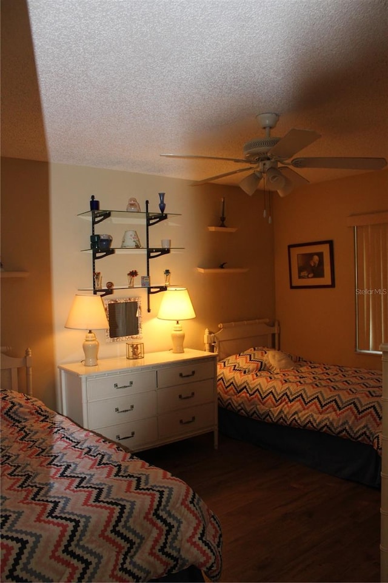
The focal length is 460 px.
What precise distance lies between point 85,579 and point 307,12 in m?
2.16

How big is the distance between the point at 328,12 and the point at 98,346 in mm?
2711

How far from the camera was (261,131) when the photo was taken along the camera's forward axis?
9.94 feet

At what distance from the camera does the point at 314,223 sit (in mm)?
4828

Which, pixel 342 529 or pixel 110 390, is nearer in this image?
pixel 342 529

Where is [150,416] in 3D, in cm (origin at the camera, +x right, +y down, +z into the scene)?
(-34, 95, 354)

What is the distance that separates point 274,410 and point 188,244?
5.72 ft

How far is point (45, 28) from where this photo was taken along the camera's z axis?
1730 millimetres

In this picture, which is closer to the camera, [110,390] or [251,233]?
[110,390]

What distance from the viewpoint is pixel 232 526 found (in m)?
2.70

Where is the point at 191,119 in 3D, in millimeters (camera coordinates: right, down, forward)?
(-16, -1027, 2758)

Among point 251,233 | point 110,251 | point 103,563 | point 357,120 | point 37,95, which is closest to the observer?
point 103,563

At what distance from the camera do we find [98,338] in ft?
12.6

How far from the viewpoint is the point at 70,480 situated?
6.39 feet

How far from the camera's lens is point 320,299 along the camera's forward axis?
15.7 ft

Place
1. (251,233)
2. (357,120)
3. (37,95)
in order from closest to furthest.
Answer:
(37,95), (357,120), (251,233)

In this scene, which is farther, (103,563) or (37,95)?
(37,95)

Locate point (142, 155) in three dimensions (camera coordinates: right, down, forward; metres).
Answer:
(-0.39, -1.04, 3.51)

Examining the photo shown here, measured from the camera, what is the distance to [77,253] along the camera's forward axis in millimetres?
3736

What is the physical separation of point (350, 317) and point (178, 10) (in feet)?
11.5

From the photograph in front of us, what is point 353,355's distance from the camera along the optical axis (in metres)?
4.52

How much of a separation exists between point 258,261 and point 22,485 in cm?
368

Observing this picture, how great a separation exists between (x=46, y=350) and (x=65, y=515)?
2055 mm
